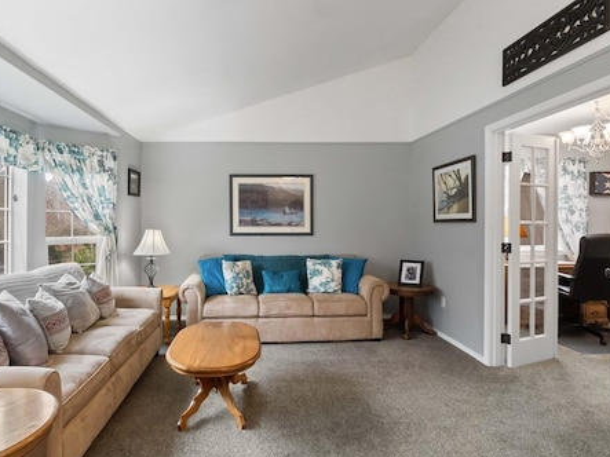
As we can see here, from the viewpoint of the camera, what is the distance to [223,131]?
4.24 meters

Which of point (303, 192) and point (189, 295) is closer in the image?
point (189, 295)

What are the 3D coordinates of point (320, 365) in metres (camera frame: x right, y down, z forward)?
(0.11, 1.18, 3.01)

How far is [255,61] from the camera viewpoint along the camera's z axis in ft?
10.0

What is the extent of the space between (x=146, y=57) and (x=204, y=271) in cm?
230

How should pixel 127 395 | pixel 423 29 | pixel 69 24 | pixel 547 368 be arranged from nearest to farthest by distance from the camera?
pixel 69 24
pixel 127 395
pixel 547 368
pixel 423 29

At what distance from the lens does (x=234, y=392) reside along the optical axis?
2.44m

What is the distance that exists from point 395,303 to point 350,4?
331 cm

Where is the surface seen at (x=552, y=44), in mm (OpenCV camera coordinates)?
(1563, -1181, 2405)

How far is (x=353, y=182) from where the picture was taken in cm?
449

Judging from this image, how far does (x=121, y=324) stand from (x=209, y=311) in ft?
3.43

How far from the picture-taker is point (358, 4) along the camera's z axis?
2733 millimetres

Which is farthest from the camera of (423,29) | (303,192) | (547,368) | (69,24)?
(303,192)

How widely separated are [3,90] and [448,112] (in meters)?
3.84

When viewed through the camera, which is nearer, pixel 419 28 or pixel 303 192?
pixel 419 28

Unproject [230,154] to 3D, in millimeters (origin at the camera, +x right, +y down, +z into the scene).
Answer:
(-973, -937, 4279)

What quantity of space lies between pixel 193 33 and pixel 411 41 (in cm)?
262

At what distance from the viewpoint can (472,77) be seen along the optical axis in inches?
128

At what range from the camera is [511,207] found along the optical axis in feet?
10.2

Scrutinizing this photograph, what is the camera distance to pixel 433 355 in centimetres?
333

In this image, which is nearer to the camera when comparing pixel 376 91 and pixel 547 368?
pixel 547 368

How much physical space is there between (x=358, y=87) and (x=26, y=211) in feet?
12.7

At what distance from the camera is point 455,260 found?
3.62m
